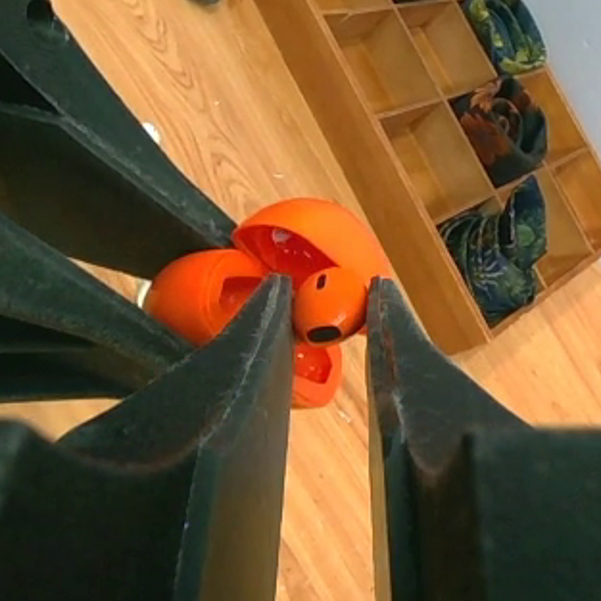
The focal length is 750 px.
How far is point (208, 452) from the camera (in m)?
0.07
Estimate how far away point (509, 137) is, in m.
0.62
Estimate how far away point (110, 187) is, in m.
0.15
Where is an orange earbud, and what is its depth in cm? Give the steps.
Pixel: (333, 298)
Edges: (330, 267), (330, 344)
Size in the image = 344 - 267 = 77 px
True size ~ 1.4 cm
Distance = focal length * true size / size in the image = 750 * 1.4 / 77 = 13.6 cm
